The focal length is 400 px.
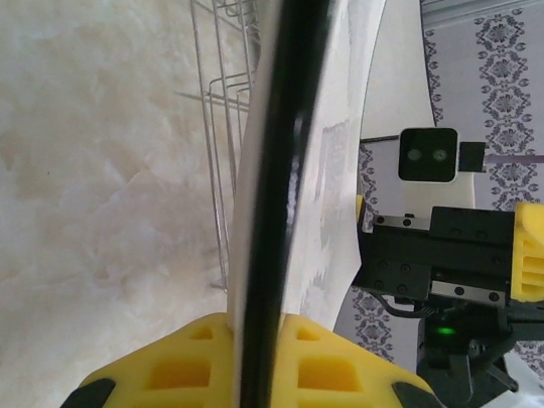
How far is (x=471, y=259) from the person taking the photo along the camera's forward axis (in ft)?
0.883

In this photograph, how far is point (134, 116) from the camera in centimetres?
31.9

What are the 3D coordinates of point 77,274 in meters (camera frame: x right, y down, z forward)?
(-0.129, 0.047, 0.256)

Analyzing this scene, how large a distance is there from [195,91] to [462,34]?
1.782ft

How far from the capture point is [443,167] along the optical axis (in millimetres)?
294

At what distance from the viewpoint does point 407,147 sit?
30.5 cm

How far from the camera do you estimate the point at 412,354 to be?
2.608 ft

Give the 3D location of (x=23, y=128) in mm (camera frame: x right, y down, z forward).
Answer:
(-149, -45, 227)

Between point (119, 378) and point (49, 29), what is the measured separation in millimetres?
263

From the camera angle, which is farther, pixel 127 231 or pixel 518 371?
pixel 518 371

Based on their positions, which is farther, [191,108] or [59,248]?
[191,108]

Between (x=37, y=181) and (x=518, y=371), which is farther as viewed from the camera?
(x=518, y=371)

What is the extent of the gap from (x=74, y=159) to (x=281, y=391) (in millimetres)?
247

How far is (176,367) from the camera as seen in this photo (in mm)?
72

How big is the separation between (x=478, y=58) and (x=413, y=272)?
582 millimetres

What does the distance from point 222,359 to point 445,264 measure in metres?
0.239

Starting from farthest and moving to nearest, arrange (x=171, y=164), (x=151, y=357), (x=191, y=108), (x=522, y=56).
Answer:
(x=522, y=56) > (x=191, y=108) > (x=171, y=164) > (x=151, y=357)

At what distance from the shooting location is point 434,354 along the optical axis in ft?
1.129

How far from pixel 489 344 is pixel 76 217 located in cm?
33.8

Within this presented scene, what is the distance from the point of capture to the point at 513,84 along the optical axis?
0.687 m

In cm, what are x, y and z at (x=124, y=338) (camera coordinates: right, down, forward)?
(-11.0, 10.1, 29.1)

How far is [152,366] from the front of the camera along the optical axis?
0.225 feet

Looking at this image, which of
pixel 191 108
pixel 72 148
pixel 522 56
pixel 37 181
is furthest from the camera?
pixel 522 56
